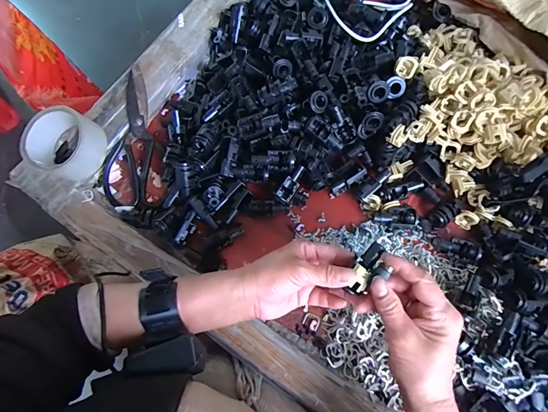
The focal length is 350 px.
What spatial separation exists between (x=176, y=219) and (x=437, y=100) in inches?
14.17

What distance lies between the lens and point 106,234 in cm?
44.9

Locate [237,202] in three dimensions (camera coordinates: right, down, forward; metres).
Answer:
(-0.047, -0.005, 0.453)

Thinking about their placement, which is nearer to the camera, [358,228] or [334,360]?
[334,360]

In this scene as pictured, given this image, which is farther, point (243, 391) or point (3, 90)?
point (3, 90)

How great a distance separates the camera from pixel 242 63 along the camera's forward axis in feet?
1.587

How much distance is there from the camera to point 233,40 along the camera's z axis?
1.724ft

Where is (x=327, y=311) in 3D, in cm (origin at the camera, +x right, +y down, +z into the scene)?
(6.5, 12.8, 42.8)

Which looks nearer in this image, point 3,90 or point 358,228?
point 358,228

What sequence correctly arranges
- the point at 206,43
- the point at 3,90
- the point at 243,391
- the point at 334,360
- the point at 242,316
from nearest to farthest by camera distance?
the point at 242,316 → the point at 243,391 → the point at 334,360 → the point at 206,43 → the point at 3,90

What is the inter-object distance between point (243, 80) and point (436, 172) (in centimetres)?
28.1

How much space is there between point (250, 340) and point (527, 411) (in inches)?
12.16

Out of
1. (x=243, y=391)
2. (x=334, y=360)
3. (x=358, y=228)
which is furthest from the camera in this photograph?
(x=358, y=228)

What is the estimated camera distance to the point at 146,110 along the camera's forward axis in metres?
0.494

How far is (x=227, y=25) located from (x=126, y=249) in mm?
361

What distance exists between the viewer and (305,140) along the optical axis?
0.441 meters

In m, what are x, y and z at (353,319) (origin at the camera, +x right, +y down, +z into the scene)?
(0.093, 0.133, 0.418)

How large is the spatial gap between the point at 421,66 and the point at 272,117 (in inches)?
7.79

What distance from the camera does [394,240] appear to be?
0.447 m

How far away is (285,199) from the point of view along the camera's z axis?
0.450 m

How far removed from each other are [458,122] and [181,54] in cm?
39.4

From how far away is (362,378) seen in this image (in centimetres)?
40.2

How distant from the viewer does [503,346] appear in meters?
0.385
